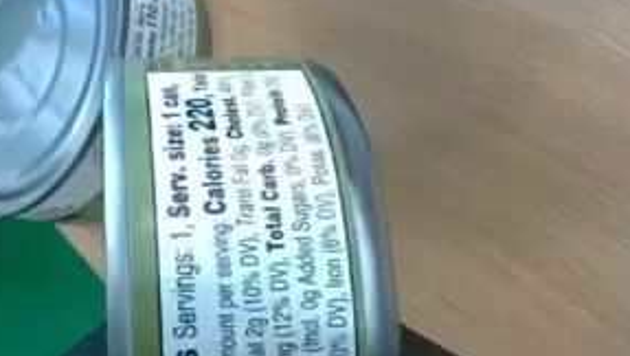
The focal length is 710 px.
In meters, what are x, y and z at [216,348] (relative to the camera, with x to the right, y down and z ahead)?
(-0.011, 0.019, 0.080)

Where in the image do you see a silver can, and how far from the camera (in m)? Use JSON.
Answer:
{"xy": [249, 319], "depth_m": 0.081}

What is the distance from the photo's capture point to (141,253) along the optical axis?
3.19 inches

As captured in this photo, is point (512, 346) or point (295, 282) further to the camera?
point (512, 346)

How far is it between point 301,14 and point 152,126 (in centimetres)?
8.5

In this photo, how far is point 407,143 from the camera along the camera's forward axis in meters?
0.151

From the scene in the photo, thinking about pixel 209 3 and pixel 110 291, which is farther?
pixel 209 3

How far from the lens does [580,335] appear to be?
12.9 cm

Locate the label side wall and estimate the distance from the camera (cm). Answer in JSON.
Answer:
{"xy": [249, 185], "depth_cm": 8.8}

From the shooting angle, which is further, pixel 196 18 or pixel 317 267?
pixel 196 18

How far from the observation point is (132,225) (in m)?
0.083

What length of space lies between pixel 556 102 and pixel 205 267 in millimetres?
81

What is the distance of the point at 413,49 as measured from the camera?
0.503ft

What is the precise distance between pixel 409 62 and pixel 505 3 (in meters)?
0.021

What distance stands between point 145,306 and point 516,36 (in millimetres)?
94

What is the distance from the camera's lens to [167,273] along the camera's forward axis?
81 millimetres

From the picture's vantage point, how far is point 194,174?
0.088m

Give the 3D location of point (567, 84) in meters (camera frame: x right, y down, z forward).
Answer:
(0.044, -0.016, 0.137)

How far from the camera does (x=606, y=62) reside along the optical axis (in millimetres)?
134
